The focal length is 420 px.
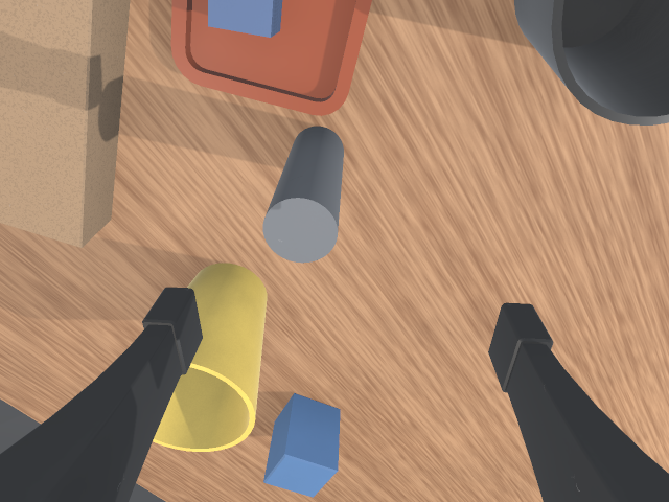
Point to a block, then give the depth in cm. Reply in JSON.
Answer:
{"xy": [303, 447], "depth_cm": 31.6}

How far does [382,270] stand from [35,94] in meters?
0.208

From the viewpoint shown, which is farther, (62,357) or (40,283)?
(62,357)

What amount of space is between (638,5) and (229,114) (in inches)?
7.83

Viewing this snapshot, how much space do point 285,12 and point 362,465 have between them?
1.270ft

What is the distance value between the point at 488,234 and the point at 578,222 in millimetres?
53

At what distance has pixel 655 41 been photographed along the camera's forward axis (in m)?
0.171

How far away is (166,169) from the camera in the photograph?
246 millimetres

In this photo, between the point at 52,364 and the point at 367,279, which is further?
the point at 52,364

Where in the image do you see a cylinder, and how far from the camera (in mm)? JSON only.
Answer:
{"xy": [307, 198], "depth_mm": 154}

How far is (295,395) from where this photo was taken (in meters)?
0.349

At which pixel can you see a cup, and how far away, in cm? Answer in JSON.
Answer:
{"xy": [224, 356], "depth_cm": 20.9}

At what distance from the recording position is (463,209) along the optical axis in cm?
25.2

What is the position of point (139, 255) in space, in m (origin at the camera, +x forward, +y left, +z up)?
(0.281, 0.131, -0.003)

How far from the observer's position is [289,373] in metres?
0.339

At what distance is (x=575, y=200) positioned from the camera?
24.5 cm

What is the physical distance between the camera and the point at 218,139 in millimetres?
235

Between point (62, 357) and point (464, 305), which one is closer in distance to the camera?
point (464, 305)

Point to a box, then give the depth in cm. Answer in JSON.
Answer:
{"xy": [60, 114], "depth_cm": 19.5}

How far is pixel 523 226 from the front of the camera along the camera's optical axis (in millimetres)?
256

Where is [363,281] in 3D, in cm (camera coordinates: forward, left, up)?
(28.5, -2.0, -2.1)
